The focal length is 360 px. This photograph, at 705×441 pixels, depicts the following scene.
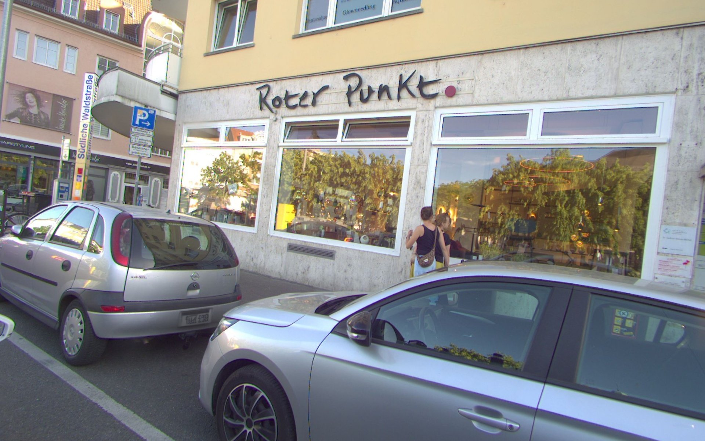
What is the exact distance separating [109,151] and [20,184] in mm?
7997

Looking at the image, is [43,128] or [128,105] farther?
[43,128]

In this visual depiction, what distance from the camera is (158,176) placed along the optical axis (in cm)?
2561

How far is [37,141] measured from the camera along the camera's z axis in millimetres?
21502

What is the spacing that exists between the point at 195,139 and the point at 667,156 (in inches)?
410

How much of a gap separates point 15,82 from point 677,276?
29756 millimetres

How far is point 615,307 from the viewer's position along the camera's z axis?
156 centimetres

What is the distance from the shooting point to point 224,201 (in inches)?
376

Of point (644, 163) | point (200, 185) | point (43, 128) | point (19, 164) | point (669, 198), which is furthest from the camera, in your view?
point (19, 164)

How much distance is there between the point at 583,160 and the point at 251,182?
12.9m

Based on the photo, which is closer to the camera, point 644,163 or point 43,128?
point 644,163

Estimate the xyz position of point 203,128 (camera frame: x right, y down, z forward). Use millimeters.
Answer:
(-4024, -2607, 9659)

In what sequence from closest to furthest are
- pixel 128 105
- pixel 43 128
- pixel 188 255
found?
pixel 188 255 < pixel 128 105 < pixel 43 128

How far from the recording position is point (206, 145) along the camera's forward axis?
9.48m

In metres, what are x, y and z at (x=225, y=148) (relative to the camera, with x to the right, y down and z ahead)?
(-3.25, -1.99, 9.16)

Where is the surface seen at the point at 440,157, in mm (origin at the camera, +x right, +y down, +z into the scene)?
(1611, -1310, 6742)

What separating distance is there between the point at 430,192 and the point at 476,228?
539cm

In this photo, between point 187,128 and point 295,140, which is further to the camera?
point 187,128

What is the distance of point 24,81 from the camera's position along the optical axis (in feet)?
68.9

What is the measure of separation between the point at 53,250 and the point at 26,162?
2477 centimetres

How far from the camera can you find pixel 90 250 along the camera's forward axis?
3363 mm

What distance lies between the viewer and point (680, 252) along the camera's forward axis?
4641 mm

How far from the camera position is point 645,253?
520 cm
